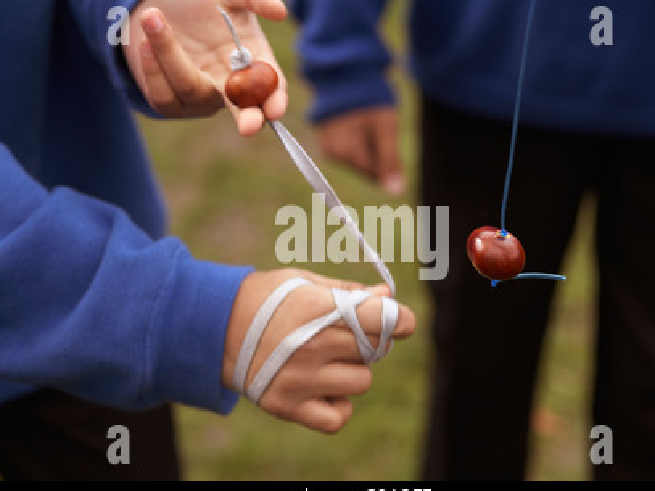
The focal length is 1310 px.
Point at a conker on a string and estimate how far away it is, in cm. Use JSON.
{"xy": [496, 253], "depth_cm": 66.4}
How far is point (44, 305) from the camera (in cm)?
72.4
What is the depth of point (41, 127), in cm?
84.9
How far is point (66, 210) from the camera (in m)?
0.730
